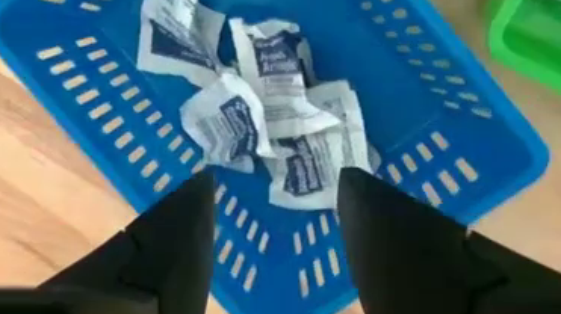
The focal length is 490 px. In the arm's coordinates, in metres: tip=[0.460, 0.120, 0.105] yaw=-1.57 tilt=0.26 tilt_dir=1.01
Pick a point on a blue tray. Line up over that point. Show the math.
Blue tray: at (76, 11)
Going straight down, the gripper lands at: (301, 110)
Offset right in the picture ≈ -0.087 m
Offset up in the picture ≈ 0.035 m
Picture right, in the arm's axes = (cos(yaw), sin(yaw)) = (cos(-1.57), sin(-1.57)) = (0.001, -1.000)
Picture up, in the arm's axes = (-sin(yaw), cos(yaw)) = (1.000, 0.001)
Move = offset right × picture right + offset up × picture up = -0.087 × (0.001, -1.000) + 0.035 × (1.000, 0.001) = (0.035, 0.087) m
New position = tip + move = (0.460, 0.120) + (0.035, 0.087) = (0.495, 0.207) m
Distance to move = √(0.035² + 0.087²) = 0.094 m
Already lined up (within 0.02 m)? 0.094 ≥ 0.02, so no
